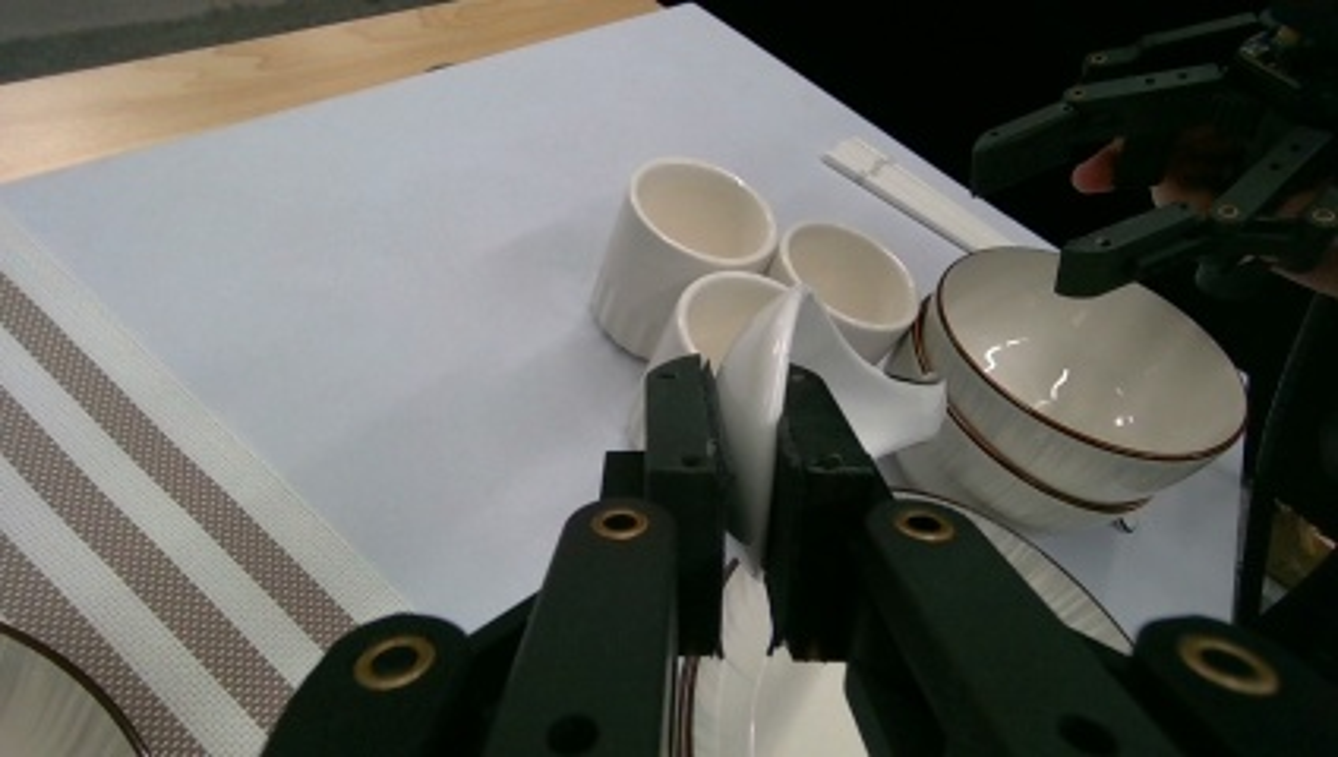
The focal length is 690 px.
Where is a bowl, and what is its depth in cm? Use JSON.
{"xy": [1093, 383], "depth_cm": 29.8}
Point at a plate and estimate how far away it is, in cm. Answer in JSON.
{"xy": [765, 704], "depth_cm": 21.7}
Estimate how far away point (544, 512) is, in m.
0.246
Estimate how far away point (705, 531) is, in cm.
7.7
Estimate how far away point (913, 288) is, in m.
0.285
